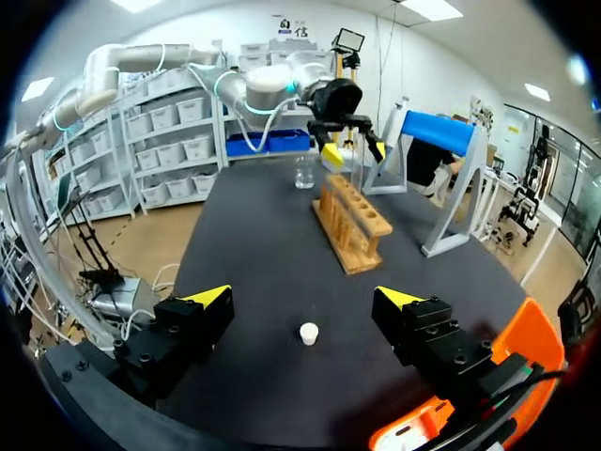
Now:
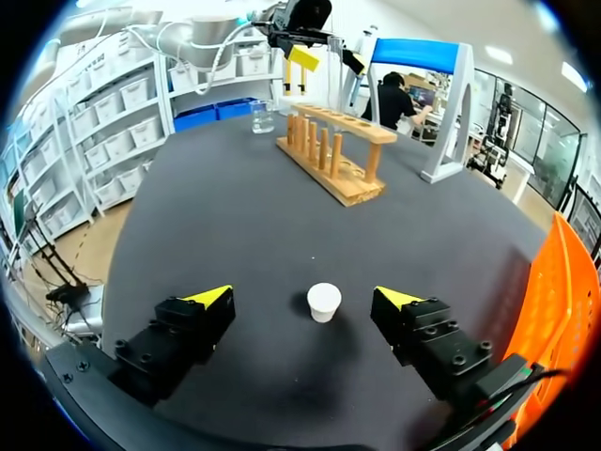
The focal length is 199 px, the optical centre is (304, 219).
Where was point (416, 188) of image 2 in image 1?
[413, 261]
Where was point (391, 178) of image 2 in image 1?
[394, 250]
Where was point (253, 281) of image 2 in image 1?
[273, 314]
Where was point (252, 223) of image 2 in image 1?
[280, 276]
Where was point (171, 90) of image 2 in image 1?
[226, 113]
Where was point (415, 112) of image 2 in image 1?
[454, 159]
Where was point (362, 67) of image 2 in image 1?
[382, 156]
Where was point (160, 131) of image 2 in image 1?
[212, 149]
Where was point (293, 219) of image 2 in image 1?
[308, 278]
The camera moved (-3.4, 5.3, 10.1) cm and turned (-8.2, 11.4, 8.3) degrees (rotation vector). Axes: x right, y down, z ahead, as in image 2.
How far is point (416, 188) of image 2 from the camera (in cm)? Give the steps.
Same point in image 1: (413, 261)
Lens distortion: too large to triangulate
Depth by eye ≈ 26.8 cm
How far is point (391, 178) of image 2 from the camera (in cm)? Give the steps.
Same point in image 1: (394, 250)
Lens distortion: too large to triangulate
Depth by eye ≈ 29.0 cm
